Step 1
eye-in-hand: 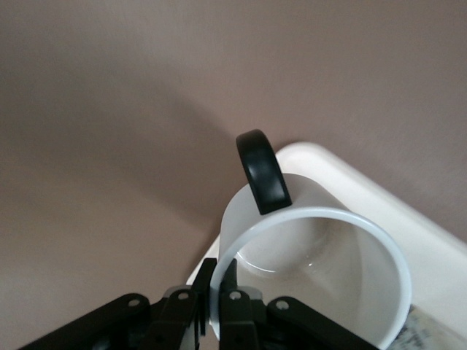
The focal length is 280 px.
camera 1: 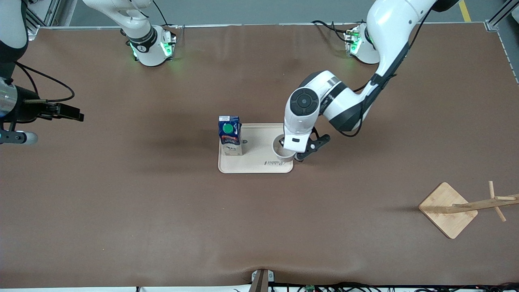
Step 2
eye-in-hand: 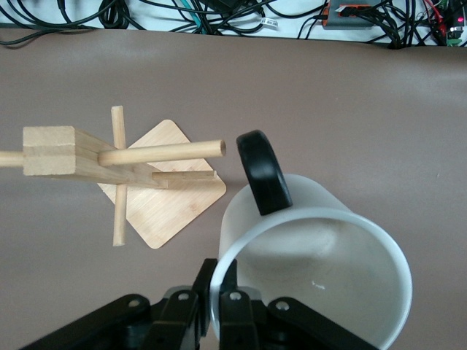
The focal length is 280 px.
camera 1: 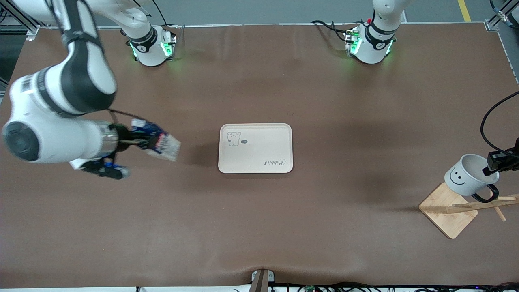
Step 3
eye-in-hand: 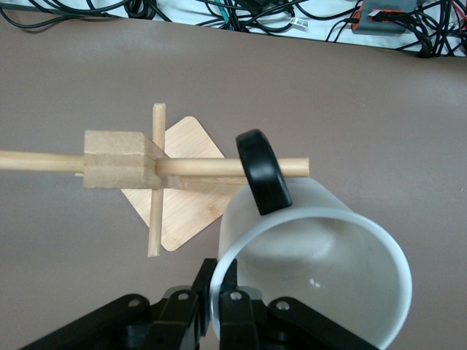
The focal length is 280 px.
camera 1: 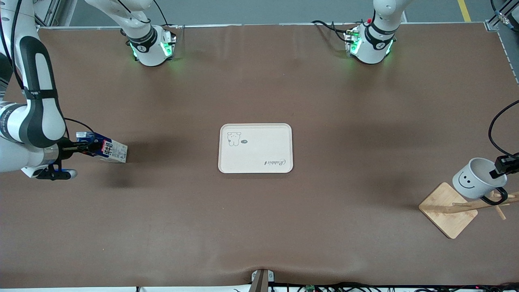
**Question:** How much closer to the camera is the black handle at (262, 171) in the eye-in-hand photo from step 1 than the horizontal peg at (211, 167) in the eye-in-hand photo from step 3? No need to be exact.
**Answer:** 29 millimeters

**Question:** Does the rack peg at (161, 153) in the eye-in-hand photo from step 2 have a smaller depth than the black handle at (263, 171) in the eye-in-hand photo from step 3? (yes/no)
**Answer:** No

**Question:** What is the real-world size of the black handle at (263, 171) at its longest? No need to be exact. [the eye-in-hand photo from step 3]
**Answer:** 38 millimeters

